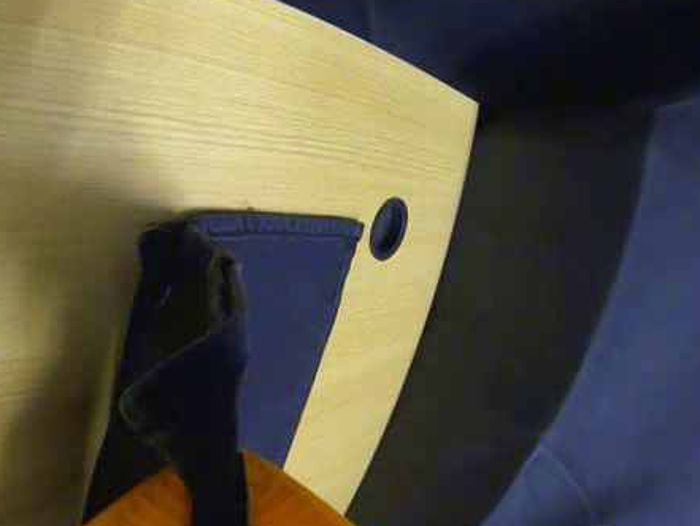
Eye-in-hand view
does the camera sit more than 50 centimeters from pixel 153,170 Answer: No.
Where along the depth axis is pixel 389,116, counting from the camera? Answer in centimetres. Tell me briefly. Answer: From the lens, pixel 389,116 is about 40.9 centimeters away.
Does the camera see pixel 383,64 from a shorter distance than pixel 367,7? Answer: Yes.
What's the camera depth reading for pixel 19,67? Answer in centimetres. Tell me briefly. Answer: Pixel 19,67 lies at roughly 17.7 centimeters from the camera.
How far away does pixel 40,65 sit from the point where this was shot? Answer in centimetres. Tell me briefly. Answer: The distance between the lens and pixel 40,65 is 18.4 centimeters.
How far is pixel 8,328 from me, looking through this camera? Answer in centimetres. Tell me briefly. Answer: The estimated depth of pixel 8,328 from the camera is 21.6 centimeters.
